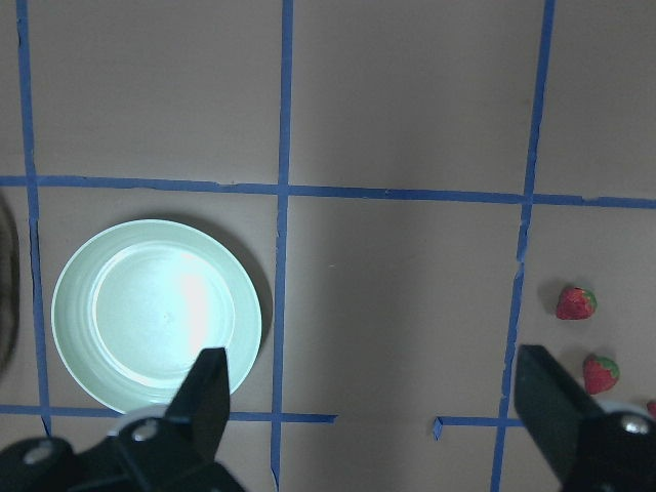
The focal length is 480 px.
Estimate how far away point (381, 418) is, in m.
0.50
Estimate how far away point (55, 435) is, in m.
0.50
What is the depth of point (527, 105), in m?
0.45
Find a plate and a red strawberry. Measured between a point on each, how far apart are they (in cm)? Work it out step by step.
Plate: pixel (151, 292), depth ≈ 46.6 cm
Red strawberry: pixel (577, 302), depth ≈ 45.7 cm
Difference in the image plane ≈ 41.1 cm
Depth difference = 46.6 - 45.7 = 0.9 cm
Straight-line distance = √(difference in the image plane² + depth difference²) = √(41.1² + 0.9²) = 41.1 cm
